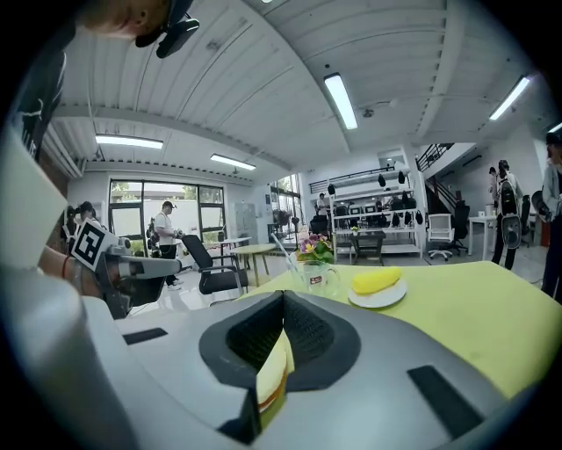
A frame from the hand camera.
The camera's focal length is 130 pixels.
Find the distance between point <259, 152> and the camera. Give it in meters. Roughly is fine. Answer in JSON.
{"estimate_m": 2.9}
How far is it from point <256, 104> over to point <322, 288> in meters? Roughly is fine. Answer in JSON.
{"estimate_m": 2.5}
Need the farther of point <262, 250> and point <301, 137> from the camera. Answer in JSON.
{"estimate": "point <301, 137>"}
So how far away from us is point <278, 110> in this picture in meters? Roughly is fine. Answer in JSON.
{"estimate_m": 1.8}
